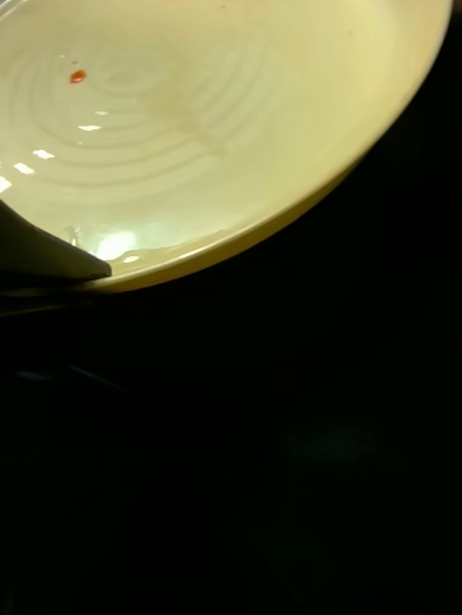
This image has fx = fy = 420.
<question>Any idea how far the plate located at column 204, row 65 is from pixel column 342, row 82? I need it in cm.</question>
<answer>4.8</answer>
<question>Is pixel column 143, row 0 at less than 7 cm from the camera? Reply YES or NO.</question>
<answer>NO.</answer>
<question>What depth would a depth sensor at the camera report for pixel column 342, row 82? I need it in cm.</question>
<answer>12.6</answer>
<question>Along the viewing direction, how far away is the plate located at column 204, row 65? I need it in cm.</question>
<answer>13.8</answer>
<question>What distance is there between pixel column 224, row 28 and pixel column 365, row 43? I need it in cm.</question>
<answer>5.0</answer>
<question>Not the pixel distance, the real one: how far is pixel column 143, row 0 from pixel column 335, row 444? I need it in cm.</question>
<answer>17.2</answer>
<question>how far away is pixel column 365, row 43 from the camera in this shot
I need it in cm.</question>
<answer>12.9</answer>
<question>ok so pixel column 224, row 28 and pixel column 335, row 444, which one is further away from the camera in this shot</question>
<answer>pixel column 224, row 28</answer>
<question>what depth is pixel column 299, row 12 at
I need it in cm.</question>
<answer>13.9</answer>
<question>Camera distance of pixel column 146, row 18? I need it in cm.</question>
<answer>15.0</answer>
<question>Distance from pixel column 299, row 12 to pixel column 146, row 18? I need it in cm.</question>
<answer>5.8</answer>
